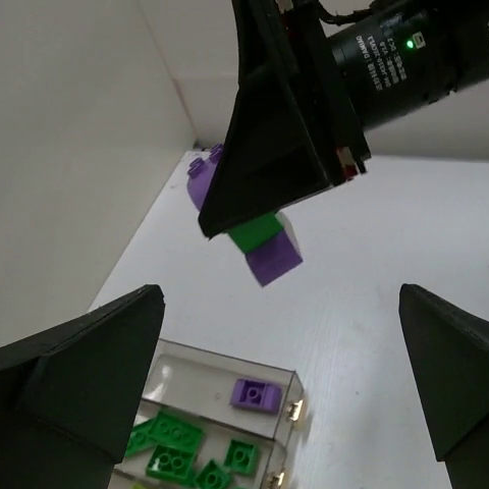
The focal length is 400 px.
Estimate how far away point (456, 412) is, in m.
0.099
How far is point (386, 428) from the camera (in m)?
0.471
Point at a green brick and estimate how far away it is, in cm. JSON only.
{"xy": [251, 234], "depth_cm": 24.5}
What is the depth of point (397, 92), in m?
0.202
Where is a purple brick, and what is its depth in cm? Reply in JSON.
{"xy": [253, 394], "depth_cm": 51.1}
